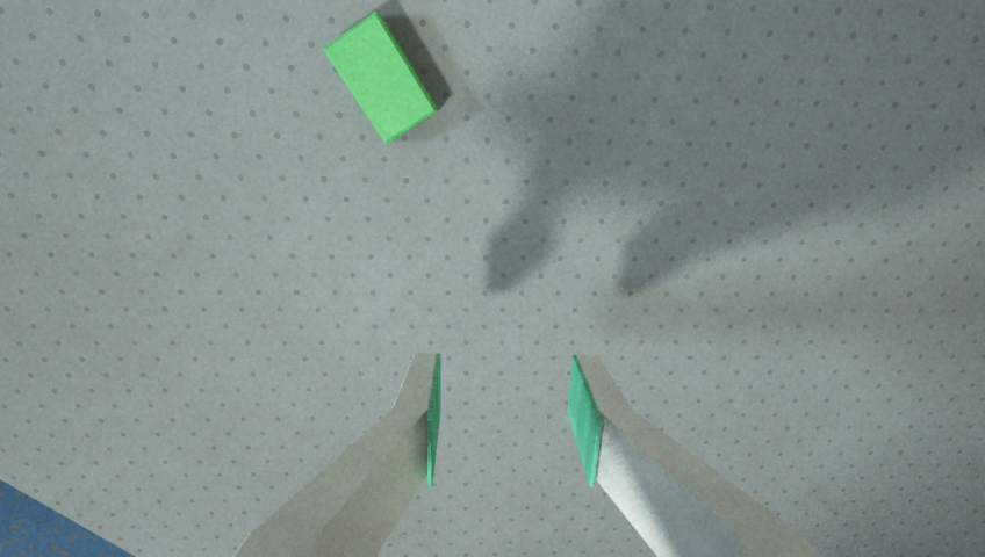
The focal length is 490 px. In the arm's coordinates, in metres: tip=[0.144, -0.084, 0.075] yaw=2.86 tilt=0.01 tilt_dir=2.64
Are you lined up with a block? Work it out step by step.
Block: at (381, 78)
Spot straight below the gripper: (497, 317)
Error right in the image ≈ -0.037 m
Error up in the image ≈ 0.080 m
Image right, in the arm's axes = (cos(yaw), sin(yaw)) = (cos(2.86), sin(2.86)) = (-0.961, 0.278)
Image up, in the arm's axes = (-sin(yaw), cos(yaw)) = (-0.278, -0.961)
Move = error right × image right + error up × image up = -0.037 × (-0.961, 0.278) + 0.080 × (-0.278, -0.961) = (0.013, -0.087) m
New position = tip + move = (0.144, -0.084) + (0.013, -0.087) = (0.157, -0.171) m
Distance to move = √(0.013² + (-0.087)²) = 0.088 m
Lined up (within 0.02 m)? 0.088 ≥ 0.02, so no
